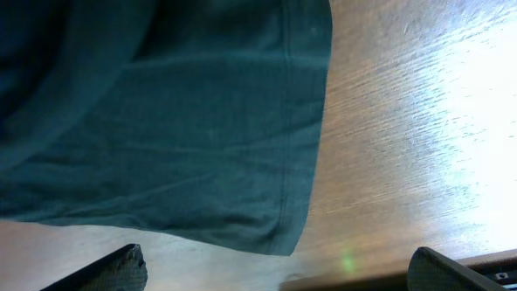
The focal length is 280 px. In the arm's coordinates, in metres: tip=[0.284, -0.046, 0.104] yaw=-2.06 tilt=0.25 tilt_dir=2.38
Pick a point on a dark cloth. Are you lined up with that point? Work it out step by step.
Dark cloth: at (161, 138)
Spot straight below the gripper: (290, 102)
Gap right in the picture ≈ -0.094 m
Gap up in the picture ≈ -0.033 m
Picture right, in the arm's axes = (cos(yaw), sin(yaw)) = (cos(-2.06), sin(-2.06)) = (-0.470, -0.883)
Picture up, in the arm's axes = (-sin(yaw), cos(yaw)) = (0.883, -0.470)
Move = gap right × picture right + gap up × picture up = -0.094 × (-0.470, -0.883) + (-0.033) × (0.883, -0.470) = (0.015, 0.099) m
New position = tip + move = (0.284, -0.046) + (0.015, 0.099) = (0.299, 0.053) m
Distance to move = √(0.015² + 0.099²) = 0.100 m
Lined up (within 0.02 m)? 0.100 ≥ 0.02, so no
